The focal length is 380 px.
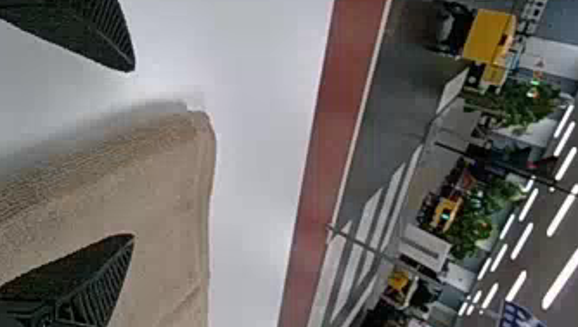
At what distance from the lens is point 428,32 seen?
13.397 feet

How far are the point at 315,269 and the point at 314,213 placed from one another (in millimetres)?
946

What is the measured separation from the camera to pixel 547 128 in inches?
424.42

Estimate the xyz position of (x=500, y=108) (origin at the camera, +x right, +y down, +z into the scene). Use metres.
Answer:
(4.382, -1.151, 7.823)

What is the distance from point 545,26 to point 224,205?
14634mm

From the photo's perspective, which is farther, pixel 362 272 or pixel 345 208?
pixel 362 272

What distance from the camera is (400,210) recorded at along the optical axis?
21.604 ft

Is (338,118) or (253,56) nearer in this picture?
(253,56)

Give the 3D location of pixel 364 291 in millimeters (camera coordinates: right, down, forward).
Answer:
(1336, 2284, 6788)

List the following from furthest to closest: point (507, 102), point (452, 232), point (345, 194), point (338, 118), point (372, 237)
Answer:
point (452, 232)
point (507, 102)
point (372, 237)
point (345, 194)
point (338, 118)

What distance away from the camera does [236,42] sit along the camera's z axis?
1.070 feet

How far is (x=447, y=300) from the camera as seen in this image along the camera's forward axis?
1067.4 cm

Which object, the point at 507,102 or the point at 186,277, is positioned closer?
the point at 186,277

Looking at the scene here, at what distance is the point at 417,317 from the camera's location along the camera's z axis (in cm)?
922.8

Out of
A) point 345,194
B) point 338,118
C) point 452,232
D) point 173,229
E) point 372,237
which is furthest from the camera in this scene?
point 452,232

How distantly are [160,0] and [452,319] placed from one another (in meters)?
11.898

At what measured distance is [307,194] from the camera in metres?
2.957

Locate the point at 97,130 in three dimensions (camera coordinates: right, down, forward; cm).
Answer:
(-12.9, -2.2, 24.7)

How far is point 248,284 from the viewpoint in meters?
0.544

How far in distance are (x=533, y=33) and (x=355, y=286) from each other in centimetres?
1088.5

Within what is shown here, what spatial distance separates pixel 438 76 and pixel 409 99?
1.235 m

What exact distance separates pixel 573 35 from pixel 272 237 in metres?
14.519

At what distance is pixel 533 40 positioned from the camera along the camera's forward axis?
11.970m
